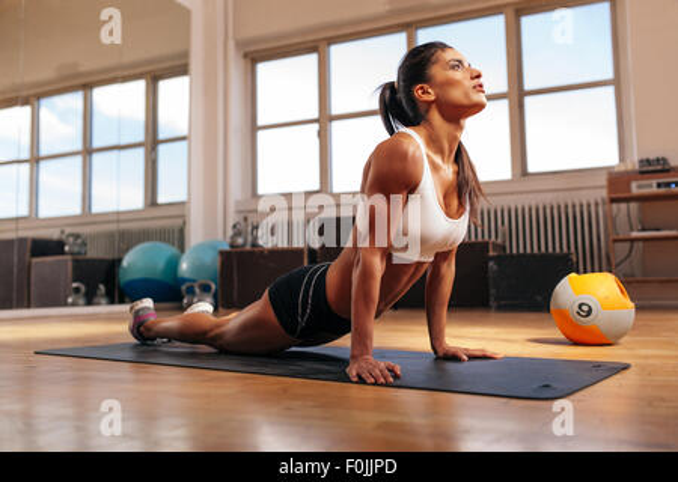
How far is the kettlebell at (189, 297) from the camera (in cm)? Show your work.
Endpoints: (187, 282), (189, 306)
Real span ~ 21.8 cm
Span in pixels = sqrt((189 - 187)**2 + (306 - 282)**2) = 24 px
Focal length ~ 600 px
Distance from the camera = focal length * real span / span in pixels = 600 * 21.8 / 24 = 545.0 cm
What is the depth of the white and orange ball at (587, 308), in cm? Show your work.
Endpoints: (549, 308), (635, 308)
Real span ~ 30.3 cm
Span in pixels = 635 - 549 = 86 px
Distance from the camera = focal length * real span / span in pixels = 600 * 30.3 / 86 = 211.4 cm
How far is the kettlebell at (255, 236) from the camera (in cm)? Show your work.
Endpoints: (252, 223), (256, 247)
Real span ~ 22.9 cm
Span in pixels = sqrt((256 - 252)**2 + (247 - 223)**2) = 24 px
Distance from the camera = focal length * real span / span in pixels = 600 * 22.9 / 24 = 572.5 cm
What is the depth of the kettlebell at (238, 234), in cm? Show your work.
Endpoints: (237, 220), (237, 247)
Real span ~ 24.7 cm
Span in pixels = 247 - 220 = 27 px
Distance from the camera = focal length * real span / span in pixels = 600 * 24.7 / 27 = 548.9 cm
